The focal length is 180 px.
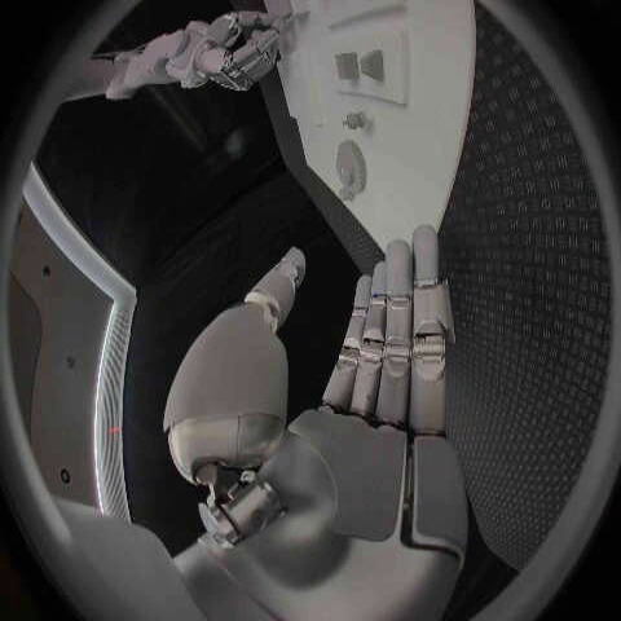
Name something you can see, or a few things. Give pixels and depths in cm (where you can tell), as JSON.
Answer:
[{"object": "disc", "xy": [349, 167], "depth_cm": 19.0}, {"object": "board", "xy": [388, 118]}]

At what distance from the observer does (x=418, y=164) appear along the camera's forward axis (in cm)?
11.3

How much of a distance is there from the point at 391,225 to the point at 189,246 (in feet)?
4.189

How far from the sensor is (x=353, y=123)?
0.407 ft

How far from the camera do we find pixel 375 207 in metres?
0.205

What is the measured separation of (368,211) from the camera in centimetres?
22.9

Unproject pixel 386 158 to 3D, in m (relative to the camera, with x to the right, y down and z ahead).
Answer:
(0.072, -0.123, 0.144)

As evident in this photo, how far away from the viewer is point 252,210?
1.030 metres

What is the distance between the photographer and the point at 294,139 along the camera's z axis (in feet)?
1.262

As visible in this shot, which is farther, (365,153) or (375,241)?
(375,241)

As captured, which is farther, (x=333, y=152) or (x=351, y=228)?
(x=351, y=228)

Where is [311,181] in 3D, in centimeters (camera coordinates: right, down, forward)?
(-0.7, -28.0, 43.1)

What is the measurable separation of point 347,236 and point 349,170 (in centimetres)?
17.3

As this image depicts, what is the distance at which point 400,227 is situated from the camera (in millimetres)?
177

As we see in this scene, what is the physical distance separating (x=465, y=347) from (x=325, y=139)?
30.5cm

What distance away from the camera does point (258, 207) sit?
3.380 ft

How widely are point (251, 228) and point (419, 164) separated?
3.440ft
